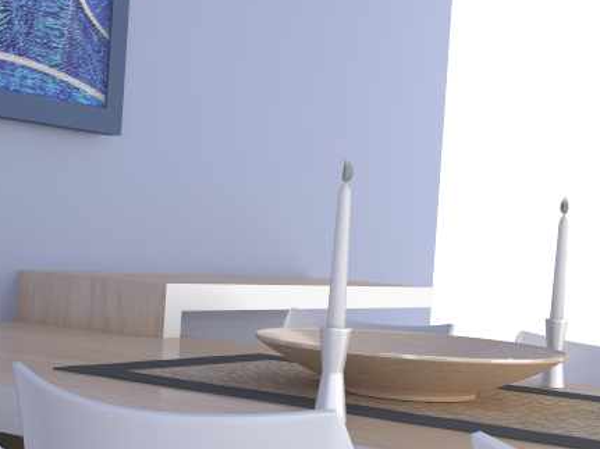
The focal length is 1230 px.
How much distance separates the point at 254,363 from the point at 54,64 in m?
1.06

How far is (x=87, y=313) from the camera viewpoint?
285cm

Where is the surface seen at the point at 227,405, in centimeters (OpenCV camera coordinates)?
(-10, 25, 169)

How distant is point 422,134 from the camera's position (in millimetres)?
4664

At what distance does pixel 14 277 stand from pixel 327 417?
1.94 meters

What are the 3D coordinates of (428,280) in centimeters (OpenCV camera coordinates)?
(49, 22, 476)

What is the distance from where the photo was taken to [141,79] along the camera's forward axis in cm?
332

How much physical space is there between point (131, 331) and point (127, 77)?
808mm

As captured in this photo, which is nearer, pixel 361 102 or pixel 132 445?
pixel 132 445

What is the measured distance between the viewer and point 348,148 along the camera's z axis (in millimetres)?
4227

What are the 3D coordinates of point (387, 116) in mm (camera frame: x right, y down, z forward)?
(313, -387, 4437)

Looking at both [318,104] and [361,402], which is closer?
[361,402]

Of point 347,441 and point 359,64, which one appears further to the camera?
point 359,64

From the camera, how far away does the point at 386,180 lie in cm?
445

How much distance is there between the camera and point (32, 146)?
2997mm

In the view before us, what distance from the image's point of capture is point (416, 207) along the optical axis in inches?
183

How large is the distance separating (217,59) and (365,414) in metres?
2.09

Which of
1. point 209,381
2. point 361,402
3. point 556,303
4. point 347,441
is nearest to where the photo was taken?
point 347,441

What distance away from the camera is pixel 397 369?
175 cm

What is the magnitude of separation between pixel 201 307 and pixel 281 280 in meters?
0.72

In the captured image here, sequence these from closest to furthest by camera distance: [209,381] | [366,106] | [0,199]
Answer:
[209,381] < [0,199] < [366,106]

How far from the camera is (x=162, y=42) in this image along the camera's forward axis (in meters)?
3.38

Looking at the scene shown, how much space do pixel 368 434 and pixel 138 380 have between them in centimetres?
50
